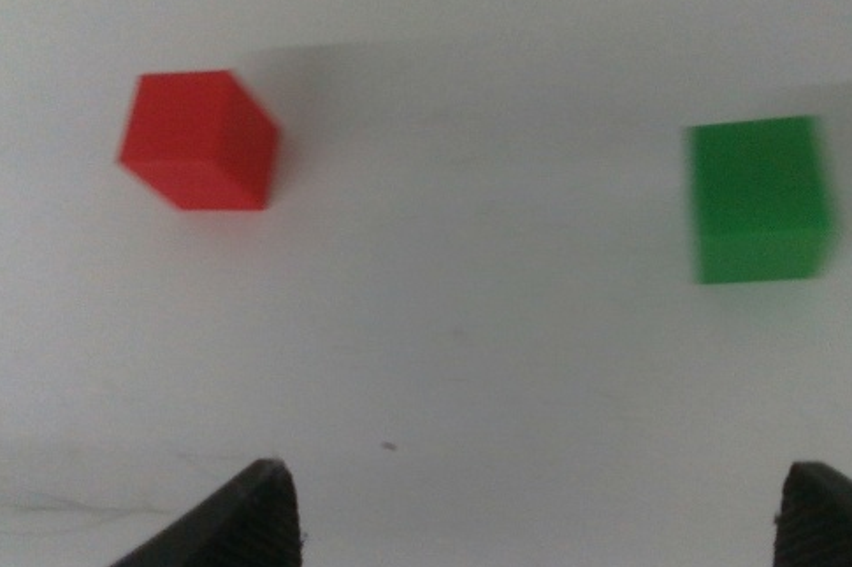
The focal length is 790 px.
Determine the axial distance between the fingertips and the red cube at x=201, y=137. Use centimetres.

Looks like 27.0 cm.

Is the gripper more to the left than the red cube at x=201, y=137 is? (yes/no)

No.

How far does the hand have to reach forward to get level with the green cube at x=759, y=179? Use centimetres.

Approx. 20.6 cm.

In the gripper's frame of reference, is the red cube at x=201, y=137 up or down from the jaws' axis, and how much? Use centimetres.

Offset is 1.9 cm up.

